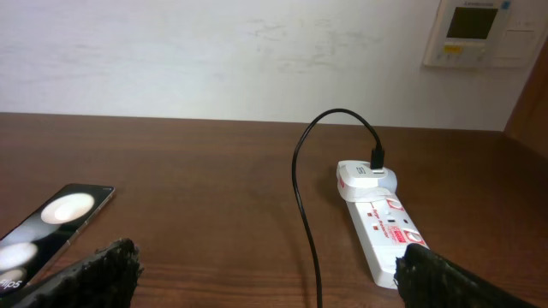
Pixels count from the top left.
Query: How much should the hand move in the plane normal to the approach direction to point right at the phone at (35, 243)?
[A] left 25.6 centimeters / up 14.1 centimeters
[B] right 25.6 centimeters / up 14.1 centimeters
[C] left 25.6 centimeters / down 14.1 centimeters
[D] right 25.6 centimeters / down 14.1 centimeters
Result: [C] left 25.6 centimeters / down 14.1 centimeters
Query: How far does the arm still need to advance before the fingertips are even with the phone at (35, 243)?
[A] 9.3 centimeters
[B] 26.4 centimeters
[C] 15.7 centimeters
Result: [C] 15.7 centimeters
